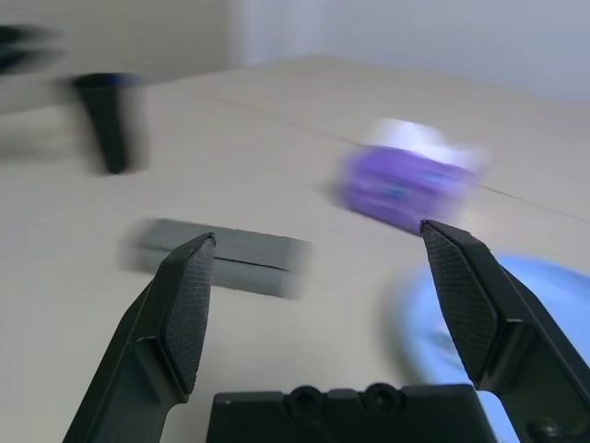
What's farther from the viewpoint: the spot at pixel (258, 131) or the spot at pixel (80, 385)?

The spot at pixel (258, 131), it's more distant.

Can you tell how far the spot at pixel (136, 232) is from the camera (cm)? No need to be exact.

38 cm from the camera.

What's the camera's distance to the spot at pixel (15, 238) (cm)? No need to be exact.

36 cm.

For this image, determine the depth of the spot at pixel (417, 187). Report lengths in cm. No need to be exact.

Roughly 37 cm.

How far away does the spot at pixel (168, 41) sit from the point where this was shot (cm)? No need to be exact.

Depth: 104 cm.

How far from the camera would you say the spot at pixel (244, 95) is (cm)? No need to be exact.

77 cm, roughly.

